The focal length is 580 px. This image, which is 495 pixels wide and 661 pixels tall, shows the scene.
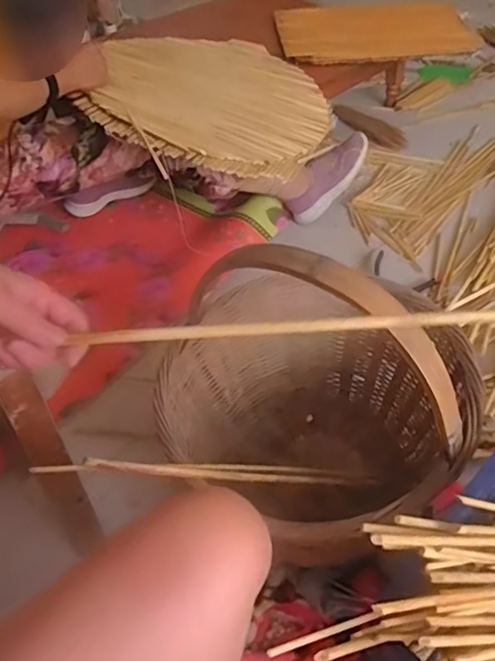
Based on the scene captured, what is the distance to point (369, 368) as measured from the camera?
3.186ft

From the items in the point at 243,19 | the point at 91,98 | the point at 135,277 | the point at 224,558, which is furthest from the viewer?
the point at 243,19

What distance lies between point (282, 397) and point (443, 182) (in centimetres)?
89.9

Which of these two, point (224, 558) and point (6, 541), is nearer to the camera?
point (224, 558)

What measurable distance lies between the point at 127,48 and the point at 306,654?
52.06 inches

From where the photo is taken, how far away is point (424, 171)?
1605 millimetres

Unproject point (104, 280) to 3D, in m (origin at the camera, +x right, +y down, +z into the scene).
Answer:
(-0.314, -0.115, 1.297)

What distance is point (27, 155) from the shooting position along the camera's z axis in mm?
1169

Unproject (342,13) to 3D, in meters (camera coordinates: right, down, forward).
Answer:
(0.291, -0.966, 1.713)

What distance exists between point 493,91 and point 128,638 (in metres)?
2.048

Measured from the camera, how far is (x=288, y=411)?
3.302ft

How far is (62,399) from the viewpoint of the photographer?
3.675 feet

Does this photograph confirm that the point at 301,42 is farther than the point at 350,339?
Yes

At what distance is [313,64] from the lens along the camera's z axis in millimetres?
1572

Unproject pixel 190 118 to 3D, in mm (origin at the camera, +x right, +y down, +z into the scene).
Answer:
(-119, -455, 1228)

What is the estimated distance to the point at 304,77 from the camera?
56.62 inches

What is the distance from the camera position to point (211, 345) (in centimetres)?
89.9

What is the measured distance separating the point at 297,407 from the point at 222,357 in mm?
173

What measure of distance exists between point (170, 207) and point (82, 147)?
33.0cm

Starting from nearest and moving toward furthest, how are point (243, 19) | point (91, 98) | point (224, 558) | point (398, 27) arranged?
point (224, 558) < point (91, 98) < point (398, 27) < point (243, 19)

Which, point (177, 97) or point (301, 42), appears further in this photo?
point (301, 42)

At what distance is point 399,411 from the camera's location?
0.948 meters

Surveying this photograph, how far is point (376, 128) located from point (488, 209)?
1.655 ft
